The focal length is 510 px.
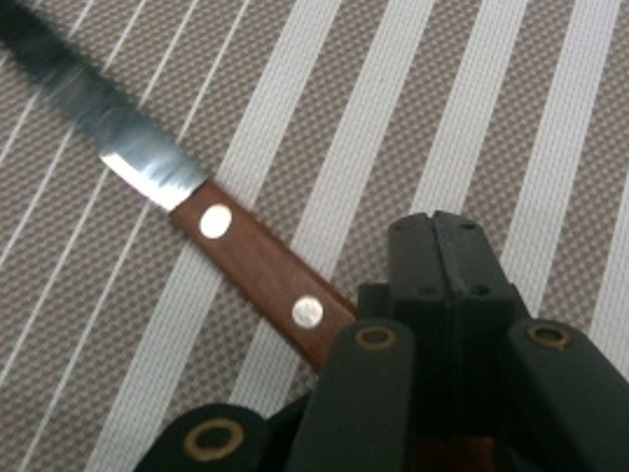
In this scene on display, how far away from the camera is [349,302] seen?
0.331 ft

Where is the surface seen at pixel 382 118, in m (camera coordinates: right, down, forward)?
(0.017, -0.028, 0.121)

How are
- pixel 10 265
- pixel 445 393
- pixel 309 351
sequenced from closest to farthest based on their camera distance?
1. pixel 445 393
2. pixel 309 351
3. pixel 10 265

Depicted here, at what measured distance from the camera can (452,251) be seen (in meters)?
0.08

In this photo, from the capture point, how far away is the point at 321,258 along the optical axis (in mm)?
115

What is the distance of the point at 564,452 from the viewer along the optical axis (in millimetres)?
51

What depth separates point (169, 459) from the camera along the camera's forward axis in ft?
0.18

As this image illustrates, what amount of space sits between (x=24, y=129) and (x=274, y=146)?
0.06 meters

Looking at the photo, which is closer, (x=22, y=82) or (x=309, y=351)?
(x=309, y=351)

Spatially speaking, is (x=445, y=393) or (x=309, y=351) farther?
(x=309, y=351)

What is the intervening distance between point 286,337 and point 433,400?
4.2 centimetres

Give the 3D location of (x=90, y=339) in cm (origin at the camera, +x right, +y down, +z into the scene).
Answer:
(-4.8, 2.2, 11.8)

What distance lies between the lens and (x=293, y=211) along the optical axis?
0.388ft

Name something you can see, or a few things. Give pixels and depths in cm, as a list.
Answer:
- striped placemat (611, 146): 11.2 cm

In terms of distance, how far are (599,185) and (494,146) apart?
0.03 meters

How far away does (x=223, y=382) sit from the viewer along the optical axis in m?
0.11

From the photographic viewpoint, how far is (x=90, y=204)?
0.12 m

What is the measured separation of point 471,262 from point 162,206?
0.242 feet
